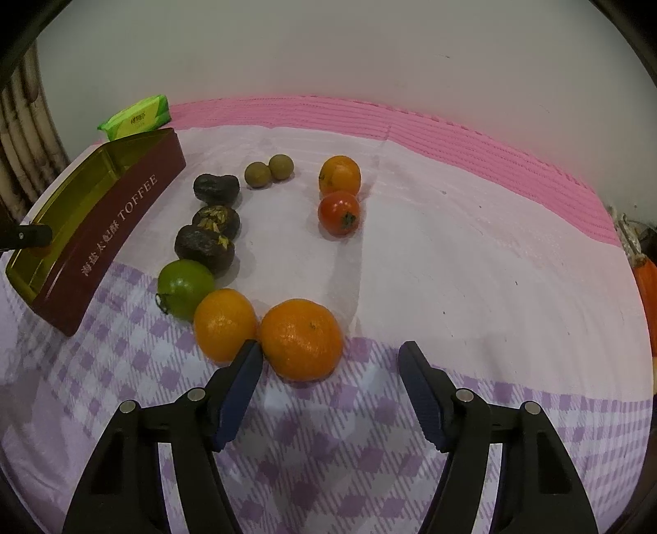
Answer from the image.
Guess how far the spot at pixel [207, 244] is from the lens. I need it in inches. 5.3 inches
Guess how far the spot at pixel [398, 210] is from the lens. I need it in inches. 7.8 inches
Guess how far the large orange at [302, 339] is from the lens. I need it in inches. 4.3 inches
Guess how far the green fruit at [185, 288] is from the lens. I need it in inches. 4.8 inches
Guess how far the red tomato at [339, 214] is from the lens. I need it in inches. 6.6 inches
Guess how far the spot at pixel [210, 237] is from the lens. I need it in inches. 5.4 inches
